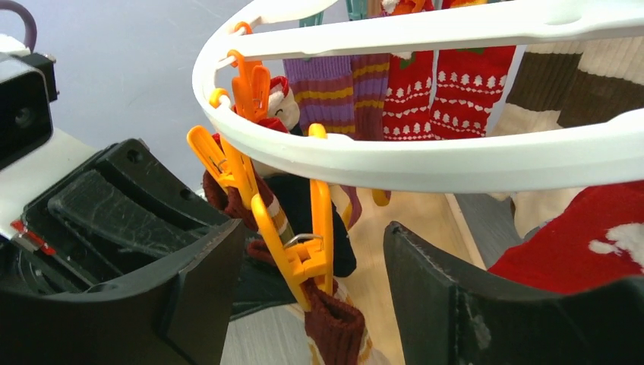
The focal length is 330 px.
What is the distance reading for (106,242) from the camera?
0.150 meters

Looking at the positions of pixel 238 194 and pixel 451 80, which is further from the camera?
pixel 451 80

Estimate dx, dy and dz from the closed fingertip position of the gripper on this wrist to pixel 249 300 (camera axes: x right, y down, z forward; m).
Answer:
(-0.033, 0.042, 0.024)

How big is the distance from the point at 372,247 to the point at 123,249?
47.2cm

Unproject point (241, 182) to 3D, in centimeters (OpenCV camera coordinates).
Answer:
(-4.2, -0.2, 18.0)

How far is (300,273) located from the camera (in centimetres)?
14.5

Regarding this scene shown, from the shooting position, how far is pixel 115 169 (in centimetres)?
15.8

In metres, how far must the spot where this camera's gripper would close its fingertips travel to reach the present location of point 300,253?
0.013

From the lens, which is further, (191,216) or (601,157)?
(191,216)

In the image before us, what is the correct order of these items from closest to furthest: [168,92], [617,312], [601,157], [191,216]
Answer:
[617,312] → [601,157] → [191,216] → [168,92]

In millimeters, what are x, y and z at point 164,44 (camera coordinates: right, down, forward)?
(-255, -236, 542)

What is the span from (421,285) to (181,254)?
74mm

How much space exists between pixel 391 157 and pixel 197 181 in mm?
727

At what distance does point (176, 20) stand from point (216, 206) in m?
0.453

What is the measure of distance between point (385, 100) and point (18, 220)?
378mm

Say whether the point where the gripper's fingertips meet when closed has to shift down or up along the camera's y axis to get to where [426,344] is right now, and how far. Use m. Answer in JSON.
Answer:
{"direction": "down", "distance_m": 0.029}

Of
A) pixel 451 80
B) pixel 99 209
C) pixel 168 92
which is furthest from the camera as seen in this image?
pixel 168 92

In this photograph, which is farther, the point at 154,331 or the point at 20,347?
the point at 154,331

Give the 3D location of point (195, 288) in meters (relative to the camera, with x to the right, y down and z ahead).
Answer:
(-0.035, 0.029, 0.094)

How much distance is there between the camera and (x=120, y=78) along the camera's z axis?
559mm

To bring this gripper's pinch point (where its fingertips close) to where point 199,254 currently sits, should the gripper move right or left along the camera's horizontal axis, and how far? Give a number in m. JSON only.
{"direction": "left", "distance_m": 0.033}

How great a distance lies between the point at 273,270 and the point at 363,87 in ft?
0.991

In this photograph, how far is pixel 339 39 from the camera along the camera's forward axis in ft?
0.572

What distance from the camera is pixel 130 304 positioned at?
2.44 inches

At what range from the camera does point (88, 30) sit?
0.493 m

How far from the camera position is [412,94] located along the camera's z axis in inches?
16.62

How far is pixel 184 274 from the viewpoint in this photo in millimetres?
86
